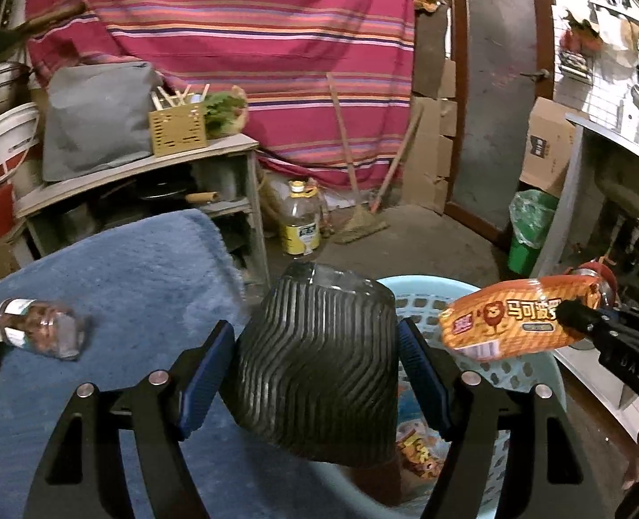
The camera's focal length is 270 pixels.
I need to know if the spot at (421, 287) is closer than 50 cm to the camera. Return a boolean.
true
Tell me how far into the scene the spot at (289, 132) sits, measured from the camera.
114.0 cm
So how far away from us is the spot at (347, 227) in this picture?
133.3 cm
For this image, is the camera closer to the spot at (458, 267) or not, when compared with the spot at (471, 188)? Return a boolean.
true
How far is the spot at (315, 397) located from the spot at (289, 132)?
123.1 cm
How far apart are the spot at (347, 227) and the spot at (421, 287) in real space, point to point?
106.4 cm
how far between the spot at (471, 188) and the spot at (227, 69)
137.0 cm
